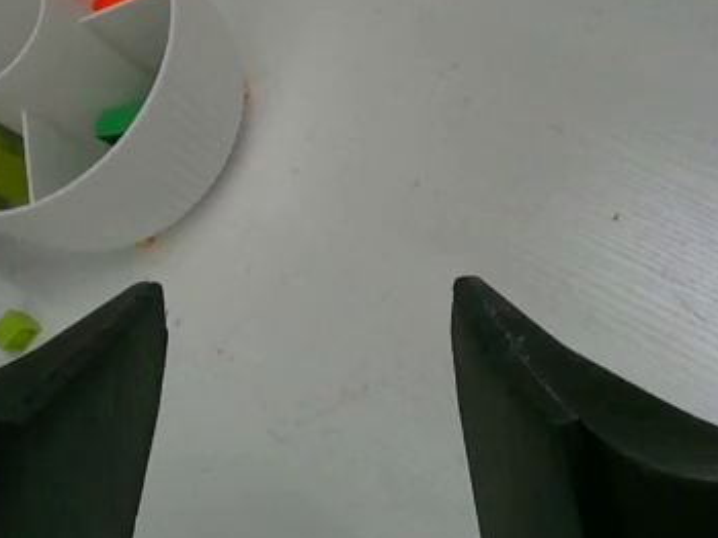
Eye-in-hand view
point (470, 185) distance to camera - 36.0 cm
lens-to-point (388, 183) distance - 37.2 cm
depth to point (370, 140) - 37.9 cm
point (433, 220) depth from viewpoint - 36.2 cm
measured depth of point (167, 514) - 36.9 cm
